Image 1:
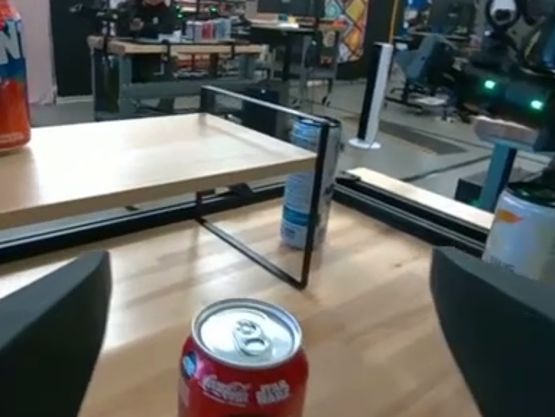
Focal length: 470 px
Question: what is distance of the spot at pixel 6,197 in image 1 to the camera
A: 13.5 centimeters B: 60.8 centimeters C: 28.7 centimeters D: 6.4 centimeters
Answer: C

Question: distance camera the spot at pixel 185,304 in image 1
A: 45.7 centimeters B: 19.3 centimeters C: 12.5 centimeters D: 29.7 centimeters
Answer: A

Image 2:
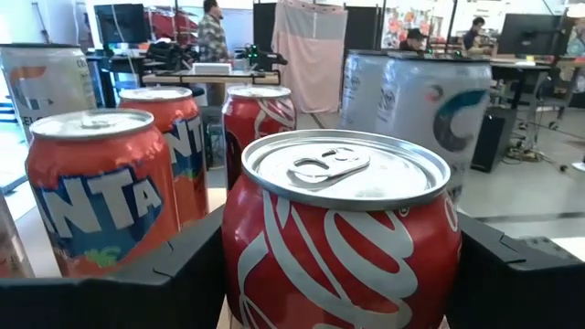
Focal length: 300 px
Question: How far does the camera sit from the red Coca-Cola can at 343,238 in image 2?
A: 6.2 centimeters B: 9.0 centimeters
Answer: A

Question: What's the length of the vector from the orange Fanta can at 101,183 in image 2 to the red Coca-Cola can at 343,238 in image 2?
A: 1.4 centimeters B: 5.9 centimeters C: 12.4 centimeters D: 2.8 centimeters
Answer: C

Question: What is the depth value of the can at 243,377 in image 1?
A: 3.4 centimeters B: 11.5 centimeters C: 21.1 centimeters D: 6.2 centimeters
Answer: C

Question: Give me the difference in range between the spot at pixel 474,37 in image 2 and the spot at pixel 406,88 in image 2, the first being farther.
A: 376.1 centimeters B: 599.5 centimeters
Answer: A

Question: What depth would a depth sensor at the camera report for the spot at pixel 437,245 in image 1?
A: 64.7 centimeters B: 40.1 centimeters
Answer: A

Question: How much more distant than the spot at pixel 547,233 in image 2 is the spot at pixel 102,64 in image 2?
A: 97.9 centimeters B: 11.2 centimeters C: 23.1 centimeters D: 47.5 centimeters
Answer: A

